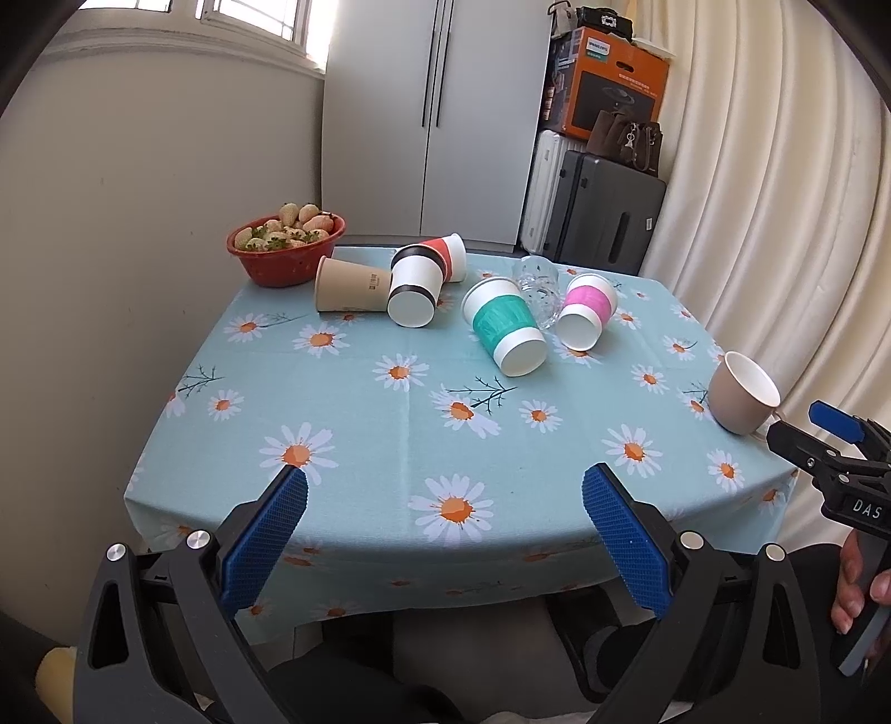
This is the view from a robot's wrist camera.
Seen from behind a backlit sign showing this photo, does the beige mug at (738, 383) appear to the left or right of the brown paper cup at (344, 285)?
left

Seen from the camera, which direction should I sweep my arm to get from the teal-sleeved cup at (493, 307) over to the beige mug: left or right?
right

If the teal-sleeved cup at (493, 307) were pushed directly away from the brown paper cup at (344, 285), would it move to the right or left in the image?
right

